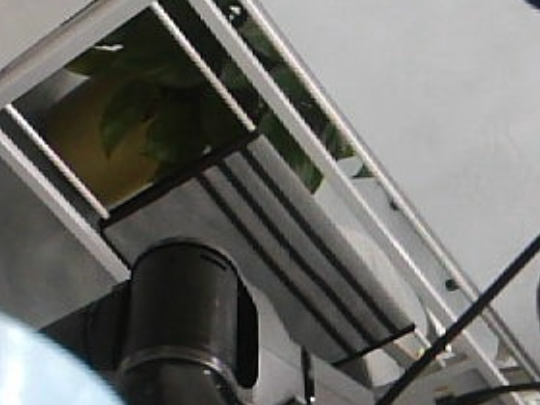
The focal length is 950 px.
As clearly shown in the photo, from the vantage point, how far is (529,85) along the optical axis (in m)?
1.242

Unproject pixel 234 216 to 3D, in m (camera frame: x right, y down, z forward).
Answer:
(-0.051, 0.021, 1.334)

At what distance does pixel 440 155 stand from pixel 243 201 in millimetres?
267

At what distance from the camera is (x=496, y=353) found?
4.913 feet

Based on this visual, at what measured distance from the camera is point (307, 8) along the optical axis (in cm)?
121.1

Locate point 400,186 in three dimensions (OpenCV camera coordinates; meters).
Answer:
(0.174, -0.022, 1.331)

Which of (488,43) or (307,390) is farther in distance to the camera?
(488,43)

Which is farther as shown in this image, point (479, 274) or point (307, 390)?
point (479, 274)

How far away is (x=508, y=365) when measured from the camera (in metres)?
1.488

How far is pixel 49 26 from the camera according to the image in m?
1.564

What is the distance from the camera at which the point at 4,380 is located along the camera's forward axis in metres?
0.069

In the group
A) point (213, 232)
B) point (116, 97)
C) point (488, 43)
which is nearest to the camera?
point (488, 43)

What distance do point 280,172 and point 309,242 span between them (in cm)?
11.5

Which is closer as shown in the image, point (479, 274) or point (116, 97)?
point (479, 274)

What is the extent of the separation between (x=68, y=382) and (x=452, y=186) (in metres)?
1.268

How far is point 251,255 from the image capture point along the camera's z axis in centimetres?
136.9

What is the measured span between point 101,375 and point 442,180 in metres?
0.916

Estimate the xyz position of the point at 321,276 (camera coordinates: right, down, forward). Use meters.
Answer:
(0.071, 0.107, 1.378)

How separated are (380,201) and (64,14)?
615 mm

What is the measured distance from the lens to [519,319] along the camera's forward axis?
143.8 cm

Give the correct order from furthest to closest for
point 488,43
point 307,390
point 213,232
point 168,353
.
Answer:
point 213,232, point 488,43, point 307,390, point 168,353

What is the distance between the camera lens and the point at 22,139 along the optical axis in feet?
4.621

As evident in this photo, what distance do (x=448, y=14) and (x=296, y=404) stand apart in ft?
2.613
